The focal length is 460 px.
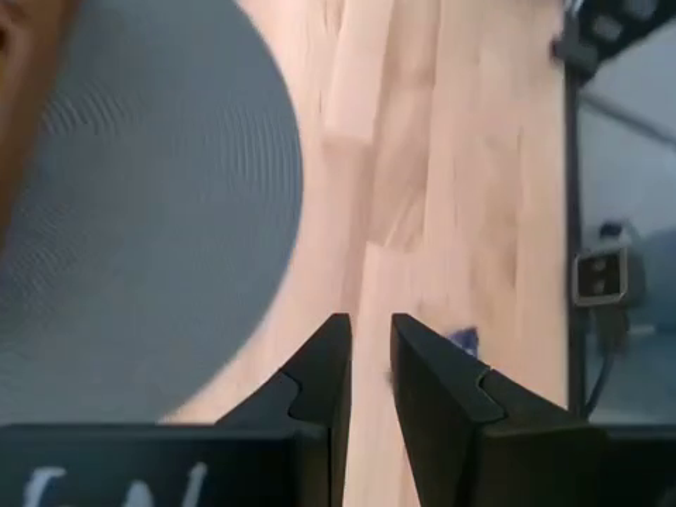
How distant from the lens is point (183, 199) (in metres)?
0.290

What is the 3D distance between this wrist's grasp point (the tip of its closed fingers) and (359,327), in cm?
21.0

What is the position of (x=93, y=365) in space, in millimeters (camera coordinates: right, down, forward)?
(-136, 62, 249)

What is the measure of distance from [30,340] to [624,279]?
40.7 centimetres

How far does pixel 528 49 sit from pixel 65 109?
41.7 centimetres

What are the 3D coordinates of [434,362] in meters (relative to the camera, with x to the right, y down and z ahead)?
(0.016, 0.019, 0.078)

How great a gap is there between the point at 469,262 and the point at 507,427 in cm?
32.1

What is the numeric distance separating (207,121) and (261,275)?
0.363 ft

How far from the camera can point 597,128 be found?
47.9cm

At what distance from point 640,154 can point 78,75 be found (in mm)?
533

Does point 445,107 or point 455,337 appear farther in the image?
point 445,107

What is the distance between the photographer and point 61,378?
24.1 cm

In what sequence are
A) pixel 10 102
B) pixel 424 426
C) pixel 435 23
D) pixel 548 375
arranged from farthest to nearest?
pixel 435 23 → pixel 548 375 → pixel 10 102 → pixel 424 426

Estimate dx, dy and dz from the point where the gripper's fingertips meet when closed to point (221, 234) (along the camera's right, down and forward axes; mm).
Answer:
(-83, -32, 184)

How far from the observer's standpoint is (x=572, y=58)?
46.9cm

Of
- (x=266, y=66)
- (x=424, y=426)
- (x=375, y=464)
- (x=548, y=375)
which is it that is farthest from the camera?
(x=548, y=375)

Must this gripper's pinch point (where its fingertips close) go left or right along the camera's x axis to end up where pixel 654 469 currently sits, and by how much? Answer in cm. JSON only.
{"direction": "right", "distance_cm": 1.6}

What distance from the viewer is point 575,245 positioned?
417mm

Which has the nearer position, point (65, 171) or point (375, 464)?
point (65, 171)

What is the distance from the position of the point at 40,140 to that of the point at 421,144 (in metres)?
0.270

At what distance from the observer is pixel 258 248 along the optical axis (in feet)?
0.988

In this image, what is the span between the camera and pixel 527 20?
18.38 inches

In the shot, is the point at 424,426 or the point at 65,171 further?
the point at 65,171

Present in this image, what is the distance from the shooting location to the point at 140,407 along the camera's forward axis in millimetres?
252

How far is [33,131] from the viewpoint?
0.259 m

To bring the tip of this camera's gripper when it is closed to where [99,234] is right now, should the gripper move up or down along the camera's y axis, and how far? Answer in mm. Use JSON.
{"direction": "up", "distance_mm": 31}

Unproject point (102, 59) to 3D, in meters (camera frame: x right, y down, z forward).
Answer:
(-0.152, -0.125, 0.290)
